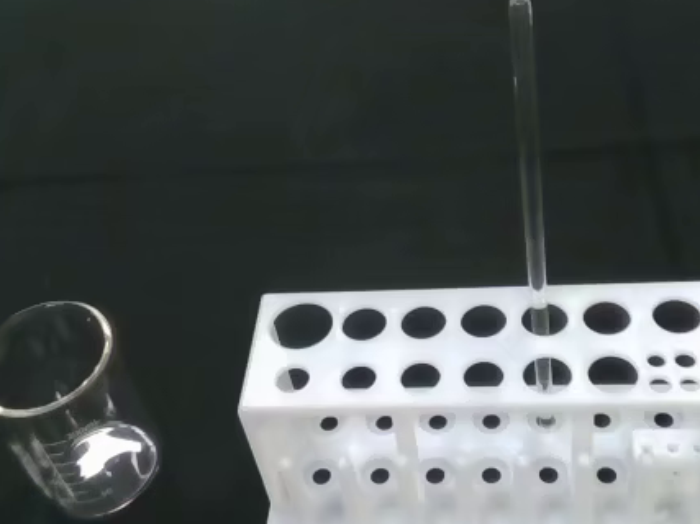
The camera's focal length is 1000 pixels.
(1) distance from camera to the surface at 171,369? Measure in cm.
Solution: ~59.4cm
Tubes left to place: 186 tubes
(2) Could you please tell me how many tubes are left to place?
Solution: There are 186 tubes left to place.
(3) I'm trying to tell which is farther from the camera, the surface at 68,428 or the surface at 436,226.
Solution: the surface at 436,226
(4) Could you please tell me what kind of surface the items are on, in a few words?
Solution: A plain, dark surface
(5) dist the surface at 68,428 to the white test tube rack at 499,434? Measure in cm.
Solution: ~21.1cm
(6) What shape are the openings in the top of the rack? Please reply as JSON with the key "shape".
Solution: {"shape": "round"}
(7) Find the real distance, not the image one, between the surface at 436,226 and the surface at 81,254. Measure in cm.
Solution: ~23.6cm
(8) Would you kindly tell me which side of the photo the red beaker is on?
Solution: The beaker on the left side is actually clear glass, not red.
